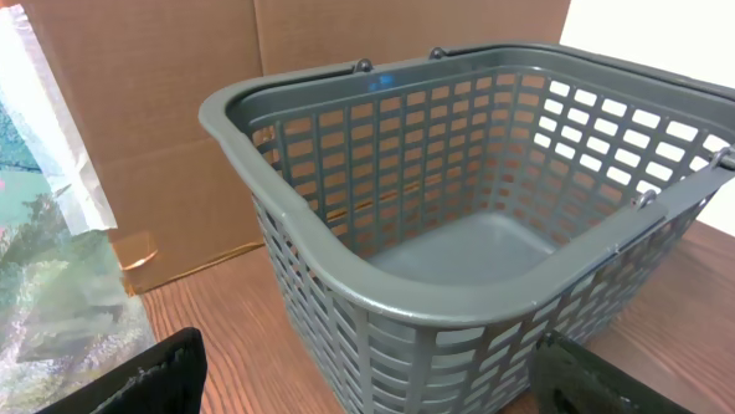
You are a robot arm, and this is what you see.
In three-dimensional space, how far apart are the spot at (437,368) and the spot at (468,21)? Tell me briefly.
=> That's roughly 54.7 centimeters.
depth of the spot at (198,296)
Tell me briefly.
=> Depth: 50.8 centimeters.
Give me the depth of the spot at (468,21). Tell me briefly.
=> Roughly 60.7 centimeters.
What depth does the camera see the spot at (240,11) at? Tell me briefly.
=> Depth: 41.8 centimeters.
The spot at (165,270): less than 20 centimeters from camera? Write 1 for yes and 0 for no.
=> 0
Give the depth of the spot at (437,368) relative to the camera. Tell me briefly.
=> The camera is 21.6 centimeters from the spot at (437,368).
What distance separates the spot at (733,236) from the camera? Tell me briefly.
=> The camera is 64.0 centimeters from the spot at (733,236).
